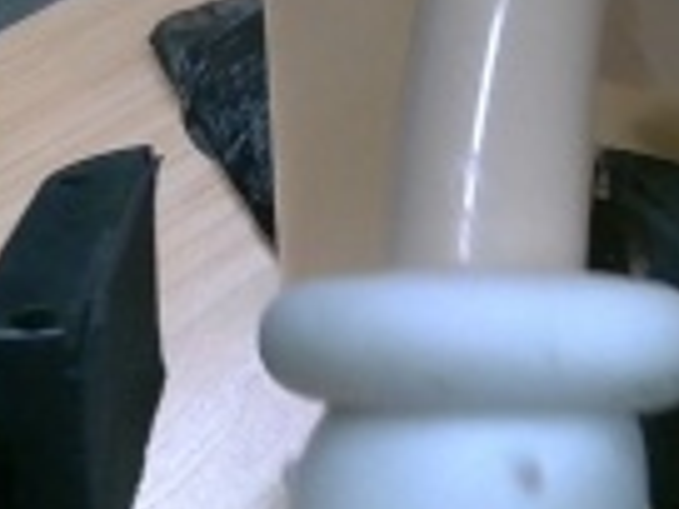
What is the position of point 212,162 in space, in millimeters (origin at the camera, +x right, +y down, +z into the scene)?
(-41, -30, 343)

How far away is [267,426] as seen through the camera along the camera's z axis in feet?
0.976

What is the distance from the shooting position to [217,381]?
303 mm

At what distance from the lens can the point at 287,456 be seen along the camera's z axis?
0.964 feet

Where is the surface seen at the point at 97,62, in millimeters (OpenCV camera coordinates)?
(-83, -66, 363)

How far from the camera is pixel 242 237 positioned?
1.080ft

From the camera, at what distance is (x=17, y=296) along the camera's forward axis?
77mm

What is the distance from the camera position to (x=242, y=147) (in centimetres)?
33.9

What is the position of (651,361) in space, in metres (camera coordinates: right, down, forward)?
(0.021, 0.007, 0.076)

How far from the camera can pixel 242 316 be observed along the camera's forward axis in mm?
315

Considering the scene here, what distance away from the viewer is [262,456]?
11.54 inches

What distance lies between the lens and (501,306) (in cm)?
7.4
